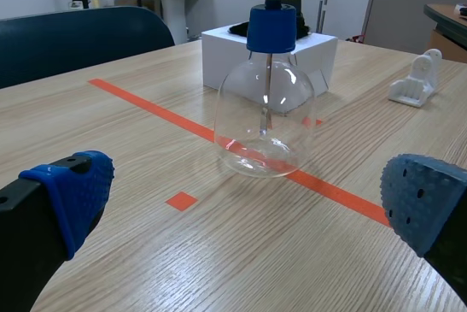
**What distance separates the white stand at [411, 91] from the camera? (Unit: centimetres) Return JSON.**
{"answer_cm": 46.3}

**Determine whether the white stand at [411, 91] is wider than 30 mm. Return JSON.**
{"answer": true}

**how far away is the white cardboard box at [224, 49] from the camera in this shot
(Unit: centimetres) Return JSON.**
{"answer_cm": 45.6}

